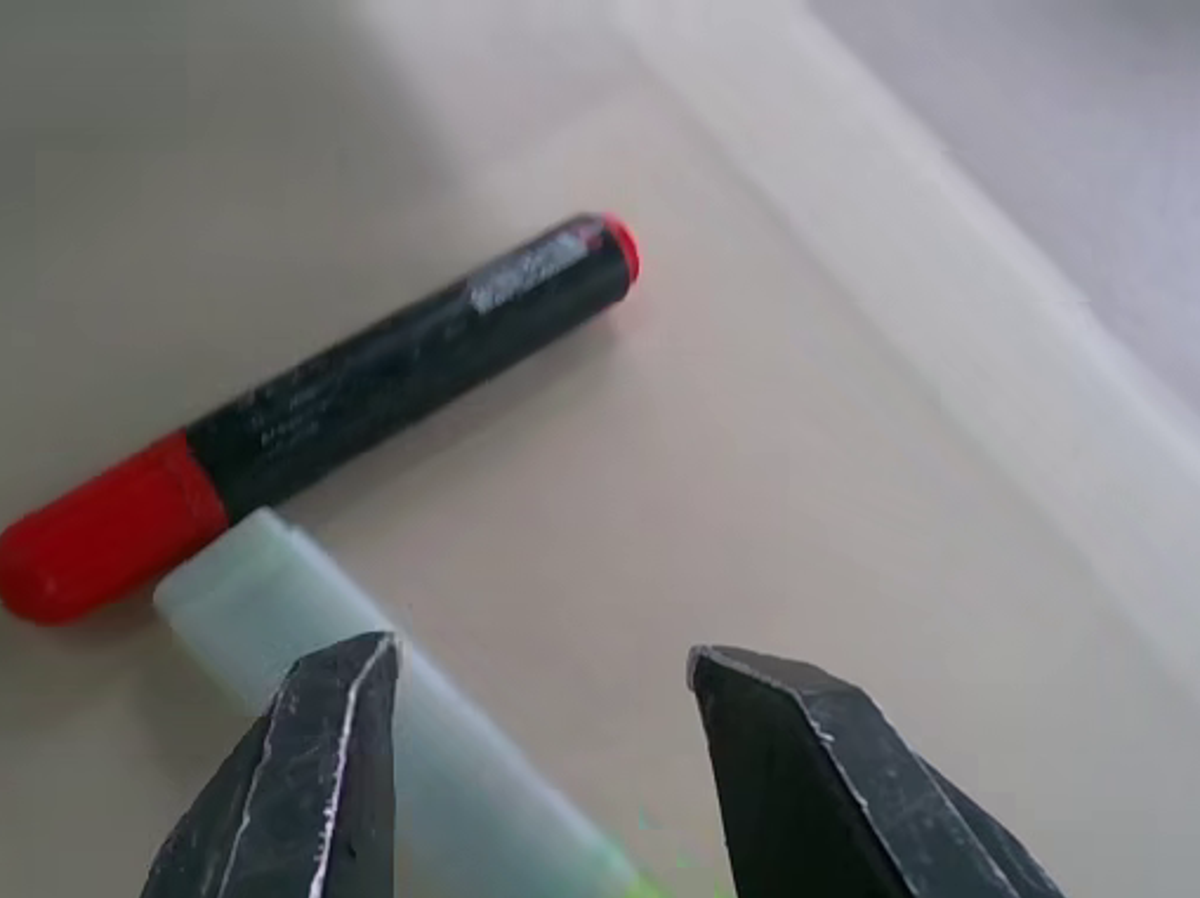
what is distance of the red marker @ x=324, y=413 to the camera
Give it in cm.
14.0 centimetres
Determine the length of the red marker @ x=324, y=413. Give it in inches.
4.5 inches
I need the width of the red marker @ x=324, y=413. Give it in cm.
1.6 centimetres
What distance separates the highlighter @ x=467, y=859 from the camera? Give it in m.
0.116 metres
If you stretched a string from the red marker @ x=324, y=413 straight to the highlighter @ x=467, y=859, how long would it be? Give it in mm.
68 millimetres
